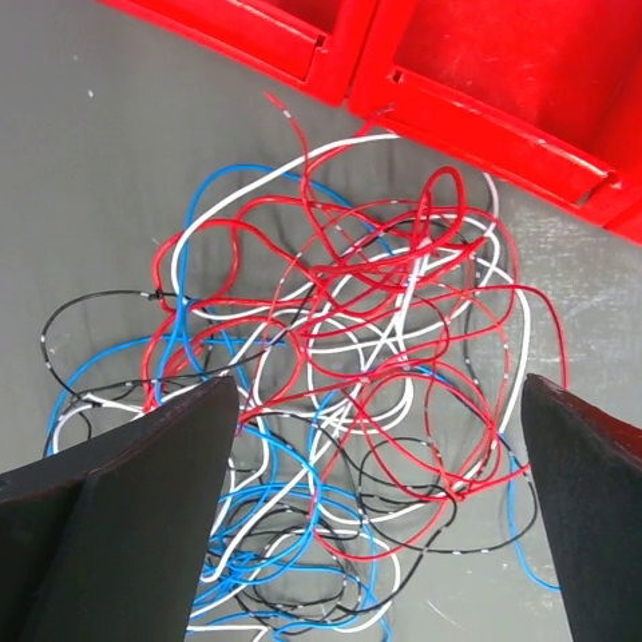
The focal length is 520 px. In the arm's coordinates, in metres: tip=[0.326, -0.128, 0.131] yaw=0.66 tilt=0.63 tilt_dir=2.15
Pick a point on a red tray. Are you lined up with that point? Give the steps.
Red tray: pixel (539, 80)
Going straight down, the gripper lands at: (364, 308)
Gap right in the image ≈ 0.078 m
Gap up in the image ≈ 0.103 m
Image right, in the arm's axes = (cos(yaw), sin(yaw)) = (cos(0.66), sin(0.66)) = (0.790, 0.613)
Image up, in the arm's axes = (-sin(yaw), cos(yaw)) = (-0.613, 0.790)
Move = gap right × image right + gap up × image up = 0.078 × (0.790, 0.613) + 0.103 × (-0.613, 0.790) = (-0.002, 0.129) m
Goal = tip + move = (0.326, -0.128) + (-0.002, 0.129) = (0.324, 0.001) m
Distance to move = √((-0.002)² + 0.129²) = 0.129 m
Lined up (within 0.02 m)? 0.129 ≥ 0.02, so no
